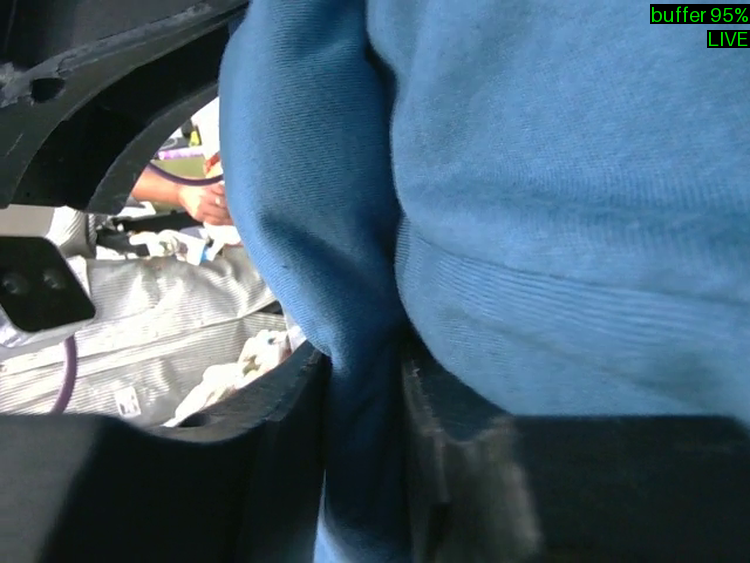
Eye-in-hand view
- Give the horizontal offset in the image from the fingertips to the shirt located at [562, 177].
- 3.4 centimetres right
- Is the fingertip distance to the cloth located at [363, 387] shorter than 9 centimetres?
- yes
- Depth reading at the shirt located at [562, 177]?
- 7.2 centimetres
